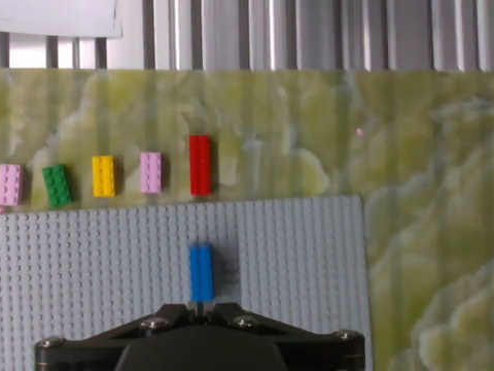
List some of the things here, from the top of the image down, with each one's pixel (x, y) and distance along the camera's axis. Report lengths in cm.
- red lego brick: [200, 144], 37.2 cm
- pink lego brick: [150, 163], 37.0 cm
- yellow lego brick: [102, 166], 36.8 cm
- green lego brick: [54, 176], 36.8 cm

